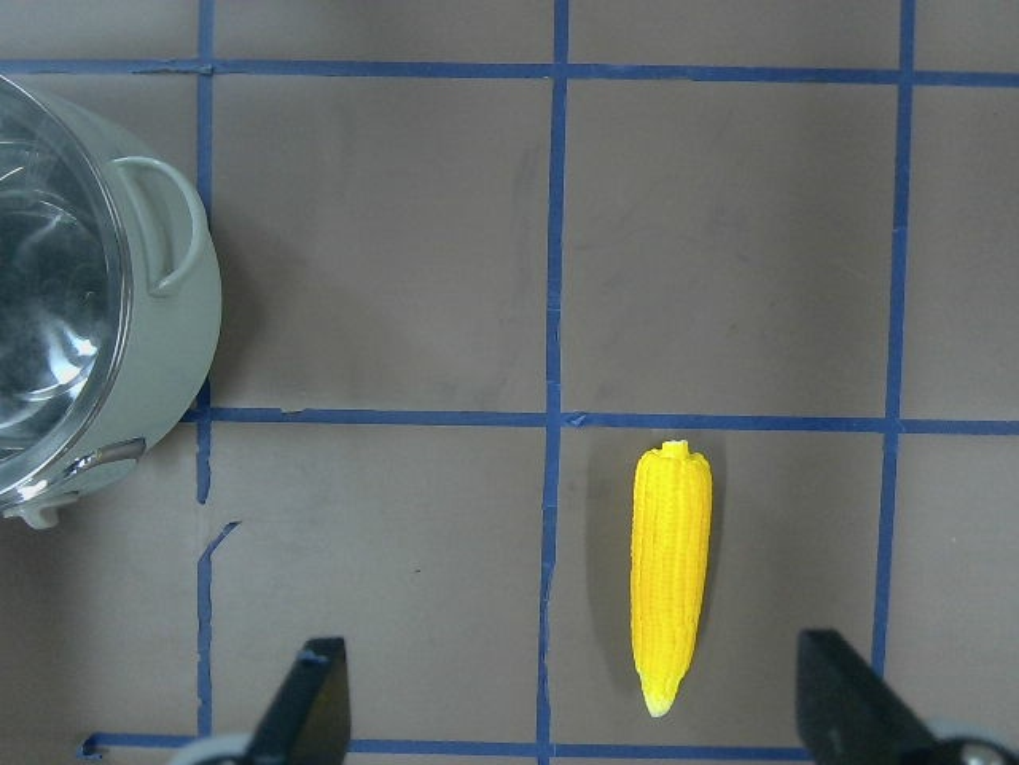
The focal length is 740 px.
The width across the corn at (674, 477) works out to 1.9in.
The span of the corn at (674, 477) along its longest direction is 7.4in.
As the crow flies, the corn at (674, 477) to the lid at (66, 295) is 15.8in.
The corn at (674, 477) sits 18.6in from the camera.
